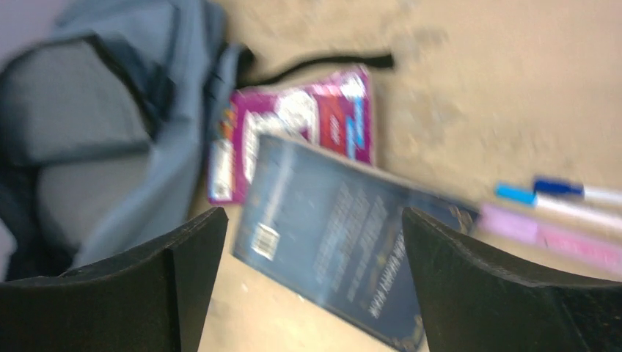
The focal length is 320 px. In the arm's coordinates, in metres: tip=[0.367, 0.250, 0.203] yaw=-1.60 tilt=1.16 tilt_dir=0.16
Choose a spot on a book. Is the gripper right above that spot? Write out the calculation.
Book: at (320, 238)
Spot straight below the gripper: (380, 232)
Offset right in the picture: about -0.058 m
Offset up in the picture: about -0.004 m
Picture right, in the arm's axes = (cos(yaw), sin(yaw)) = (cos(-1.60), sin(-1.60)) = (-0.029, -1.000)
Picture up, in the arm's axes = (-sin(yaw), cos(yaw)) = (1.000, -0.029)
Move = offset right * picture right + offset up * picture up = -0.058 * (-0.029, -1.000) + (-0.004) * (1.000, -0.029) = (-0.002, 0.058) m
Goal = tip + move = (0.367, 0.250) + (-0.002, 0.058) = (0.365, 0.308) m
Length of the move = sqrt((-0.002)^2 + 0.058^2) = 0.058 m
Lined up (within 0.02 m)? 0.058 >= 0.02, so no
